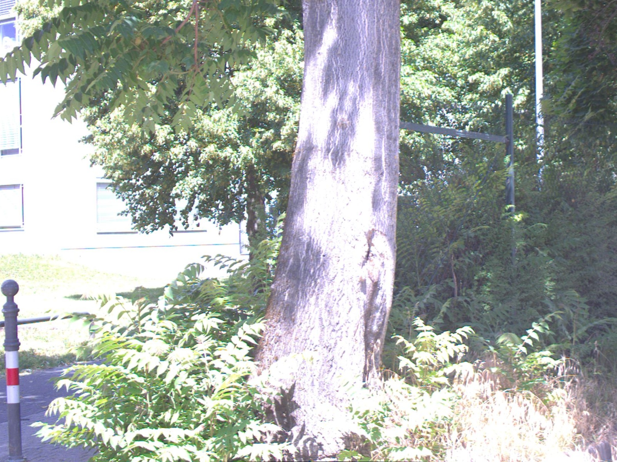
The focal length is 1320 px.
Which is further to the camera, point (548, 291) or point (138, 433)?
point (548, 291)

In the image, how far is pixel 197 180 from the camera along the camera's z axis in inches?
864

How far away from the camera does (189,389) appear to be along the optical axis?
19.2 feet

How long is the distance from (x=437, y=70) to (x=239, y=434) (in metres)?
20.2

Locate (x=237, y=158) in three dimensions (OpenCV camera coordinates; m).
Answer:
(-1.12, -1.14, 20.96)

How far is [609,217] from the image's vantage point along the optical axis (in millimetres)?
10458

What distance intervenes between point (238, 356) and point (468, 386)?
69.9 inches

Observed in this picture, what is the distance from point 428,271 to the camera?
27.5ft

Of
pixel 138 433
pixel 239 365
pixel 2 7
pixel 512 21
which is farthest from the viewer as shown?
pixel 2 7

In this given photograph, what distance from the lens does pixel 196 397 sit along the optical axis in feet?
19.0

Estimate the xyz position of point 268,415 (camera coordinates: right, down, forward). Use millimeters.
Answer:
(-178, 823, 5941)

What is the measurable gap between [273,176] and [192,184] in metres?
1.38

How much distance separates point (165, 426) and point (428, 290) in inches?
112

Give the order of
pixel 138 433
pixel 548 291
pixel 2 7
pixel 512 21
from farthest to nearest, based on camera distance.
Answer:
pixel 2 7 → pixel 512 21 → pixel 548 291 → pixel 138 433

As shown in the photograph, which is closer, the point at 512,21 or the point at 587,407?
the point at 587,407

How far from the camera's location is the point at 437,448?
19.9 ft

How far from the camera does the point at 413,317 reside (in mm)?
7654

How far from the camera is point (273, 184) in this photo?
70.2ft

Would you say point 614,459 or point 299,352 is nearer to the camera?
point 299,352

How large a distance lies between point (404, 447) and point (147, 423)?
120 cm

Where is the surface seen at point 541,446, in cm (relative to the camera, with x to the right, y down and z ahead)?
(116, 107, 658)

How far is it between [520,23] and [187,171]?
601 centimetres

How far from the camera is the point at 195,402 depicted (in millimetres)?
5980
